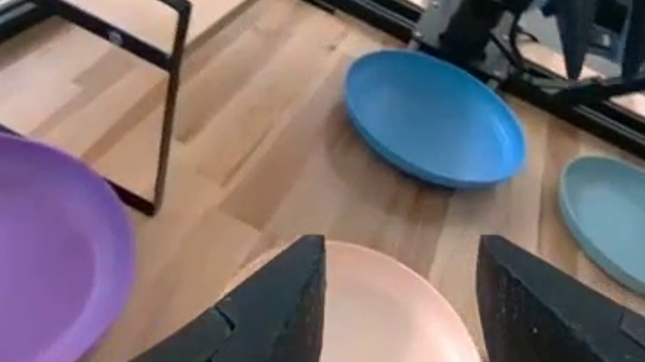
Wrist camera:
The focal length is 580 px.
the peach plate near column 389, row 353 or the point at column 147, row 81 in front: The peach plate near column 389, row 353.
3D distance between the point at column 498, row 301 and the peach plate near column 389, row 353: 0.330 m.
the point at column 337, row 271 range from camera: 0.435 m.
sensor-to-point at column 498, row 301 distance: 0.091 m.
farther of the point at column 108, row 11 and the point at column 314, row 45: The point at column 314, row 45.
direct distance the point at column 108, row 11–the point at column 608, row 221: 0.515 m.
